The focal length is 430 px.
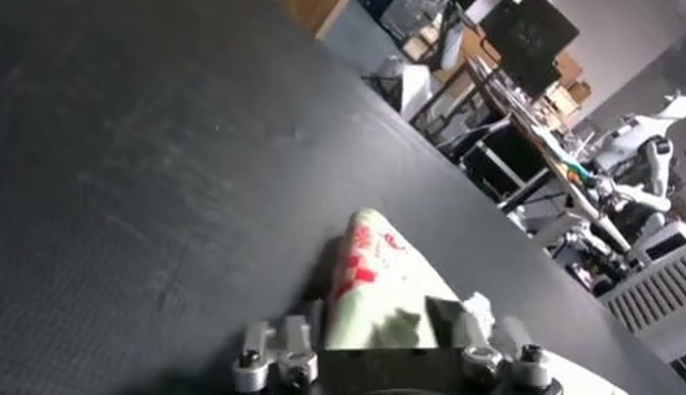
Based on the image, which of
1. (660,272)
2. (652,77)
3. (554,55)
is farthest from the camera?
(652,77)

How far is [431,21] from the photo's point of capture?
547.0cm

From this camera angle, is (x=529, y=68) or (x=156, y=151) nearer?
(x=156, y=151)

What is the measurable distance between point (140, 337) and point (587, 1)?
8413 mm

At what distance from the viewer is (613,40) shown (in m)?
6.89

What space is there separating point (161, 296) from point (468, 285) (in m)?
0.29

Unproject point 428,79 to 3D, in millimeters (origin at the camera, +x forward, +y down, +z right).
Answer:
(3391, -932, 679)

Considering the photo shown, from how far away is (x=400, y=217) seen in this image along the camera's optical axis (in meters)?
0.39

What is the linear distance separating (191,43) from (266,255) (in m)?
0.20

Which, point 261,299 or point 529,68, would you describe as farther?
point 529,68

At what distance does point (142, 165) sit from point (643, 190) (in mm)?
2968

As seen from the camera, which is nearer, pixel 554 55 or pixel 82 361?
pixel 82 361

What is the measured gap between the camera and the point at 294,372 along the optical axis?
156 mm

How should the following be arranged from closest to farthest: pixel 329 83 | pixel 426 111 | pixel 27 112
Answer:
pixel 27 112
pixel 329 83
pixel 426 111

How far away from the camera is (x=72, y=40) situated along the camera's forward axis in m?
0.25

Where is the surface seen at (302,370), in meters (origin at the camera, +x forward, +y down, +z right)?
(0.157, 0.064, -0.015)

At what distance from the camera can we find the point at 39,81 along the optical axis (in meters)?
0.22

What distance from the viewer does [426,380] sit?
0.517 feet

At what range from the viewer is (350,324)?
0.23 meters

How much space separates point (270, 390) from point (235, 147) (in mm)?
176

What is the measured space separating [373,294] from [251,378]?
0.11 metres

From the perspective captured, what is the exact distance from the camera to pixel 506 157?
12.817ft

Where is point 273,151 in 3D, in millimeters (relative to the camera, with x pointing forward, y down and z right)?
(319, -34, -51)
